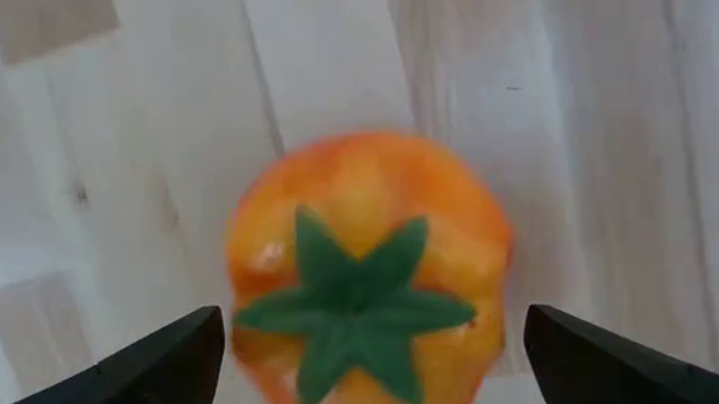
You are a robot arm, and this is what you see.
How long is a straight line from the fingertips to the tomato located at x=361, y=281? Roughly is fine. The distance separating the tomato located at x=361, y=281 from the fingertips is 2cm.
